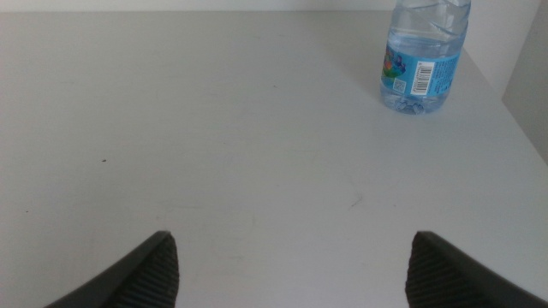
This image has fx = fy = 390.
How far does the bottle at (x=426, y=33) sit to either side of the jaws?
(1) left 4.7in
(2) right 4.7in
2

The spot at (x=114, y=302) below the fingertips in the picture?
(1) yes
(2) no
1

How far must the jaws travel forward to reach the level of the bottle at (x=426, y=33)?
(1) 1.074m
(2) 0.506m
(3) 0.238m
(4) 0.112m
3

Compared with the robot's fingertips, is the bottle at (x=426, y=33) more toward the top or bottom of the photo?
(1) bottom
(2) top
2

